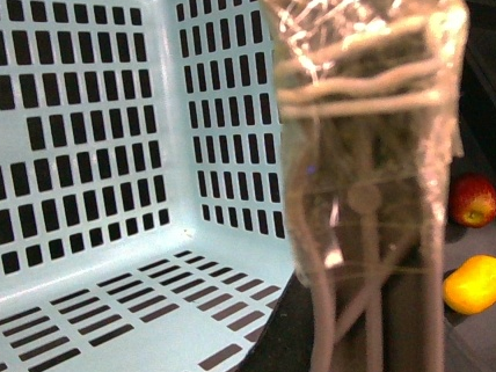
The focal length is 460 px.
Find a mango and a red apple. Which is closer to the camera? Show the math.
Mango: at (476, 282), depth ≈ 63.1 cm
Red apple: at (473, 199), depth ≈ 72.1 cm
Depths: 63.1 < 72.1
Answer: mango
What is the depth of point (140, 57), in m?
0.338
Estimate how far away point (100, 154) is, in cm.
32.2
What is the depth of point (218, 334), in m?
0.257
